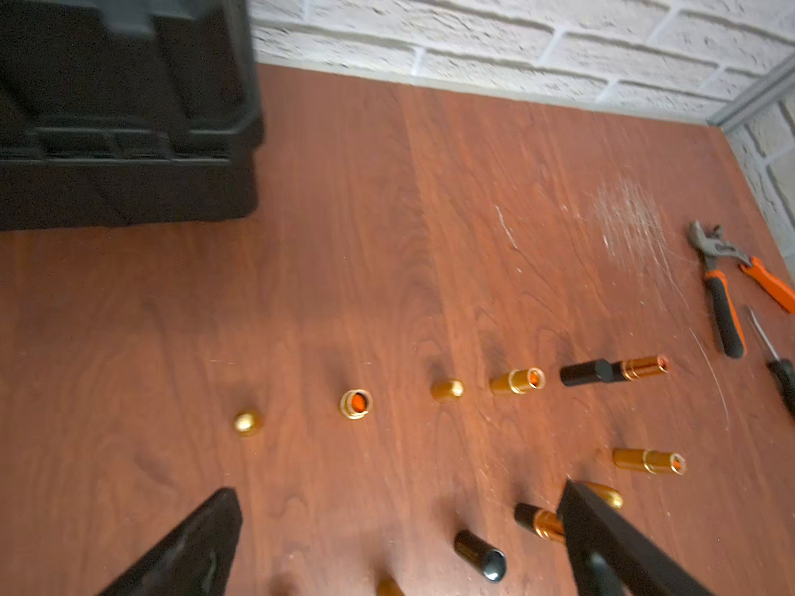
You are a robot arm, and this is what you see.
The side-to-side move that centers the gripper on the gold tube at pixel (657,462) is 23.5 cm to the right.
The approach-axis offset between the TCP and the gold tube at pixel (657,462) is 15.2 cm.
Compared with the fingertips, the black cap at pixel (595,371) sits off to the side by 18.0 cm to the right.
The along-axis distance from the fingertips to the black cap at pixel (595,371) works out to 19.2 cm.
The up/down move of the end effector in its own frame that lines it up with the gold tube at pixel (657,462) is 17.1 cm down.
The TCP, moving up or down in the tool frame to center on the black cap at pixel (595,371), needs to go 10.4 cm down.
